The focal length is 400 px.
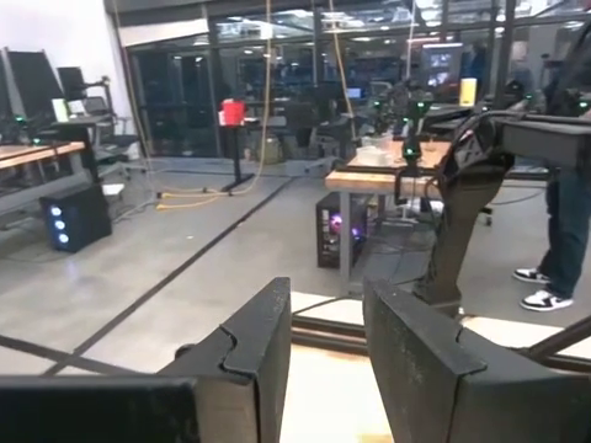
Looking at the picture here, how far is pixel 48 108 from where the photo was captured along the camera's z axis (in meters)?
4.01

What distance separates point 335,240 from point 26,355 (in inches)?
80.70

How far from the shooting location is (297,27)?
4950 millimetres

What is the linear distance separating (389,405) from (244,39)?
561.0 cm

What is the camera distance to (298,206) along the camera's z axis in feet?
14.60

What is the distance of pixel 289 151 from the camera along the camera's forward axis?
18.145ft

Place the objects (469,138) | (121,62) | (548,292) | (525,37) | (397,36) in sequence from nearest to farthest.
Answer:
(469,138)
(548,292)
(525,37)
(397,36)
(121,62)

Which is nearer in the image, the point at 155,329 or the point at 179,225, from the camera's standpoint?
the point at 155,329

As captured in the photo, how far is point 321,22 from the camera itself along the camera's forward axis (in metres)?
4.88

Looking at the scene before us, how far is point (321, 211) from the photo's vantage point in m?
2.87

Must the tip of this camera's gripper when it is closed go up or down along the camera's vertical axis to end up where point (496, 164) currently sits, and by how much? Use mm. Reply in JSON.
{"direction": "up", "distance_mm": 95}

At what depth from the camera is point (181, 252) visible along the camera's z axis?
347.4cm

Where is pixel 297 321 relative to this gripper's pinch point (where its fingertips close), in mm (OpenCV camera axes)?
(-6, 201, 768)

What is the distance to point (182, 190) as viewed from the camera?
17.366 ft

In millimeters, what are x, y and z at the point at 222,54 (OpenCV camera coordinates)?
(-960, -2182, 5211)

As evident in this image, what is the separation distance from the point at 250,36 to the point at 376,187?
392.8 cm

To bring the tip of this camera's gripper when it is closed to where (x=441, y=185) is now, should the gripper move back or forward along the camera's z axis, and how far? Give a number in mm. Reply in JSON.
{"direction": "forward", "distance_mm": 459}

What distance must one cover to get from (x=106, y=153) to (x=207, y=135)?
134.9 cm

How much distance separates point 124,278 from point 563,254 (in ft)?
9.73

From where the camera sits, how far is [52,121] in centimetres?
392.7

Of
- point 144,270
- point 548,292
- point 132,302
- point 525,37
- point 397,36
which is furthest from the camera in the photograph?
point 397,36

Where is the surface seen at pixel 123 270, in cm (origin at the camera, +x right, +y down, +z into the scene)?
(-140.1, 39.6, 323.1)

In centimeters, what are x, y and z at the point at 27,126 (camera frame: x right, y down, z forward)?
(-244.2, -87.0, 360.1)

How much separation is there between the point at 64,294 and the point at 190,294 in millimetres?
970

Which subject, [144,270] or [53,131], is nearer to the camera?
[144,270]

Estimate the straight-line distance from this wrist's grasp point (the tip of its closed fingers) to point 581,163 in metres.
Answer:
0.34

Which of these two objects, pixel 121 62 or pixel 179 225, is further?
pixel 121 62
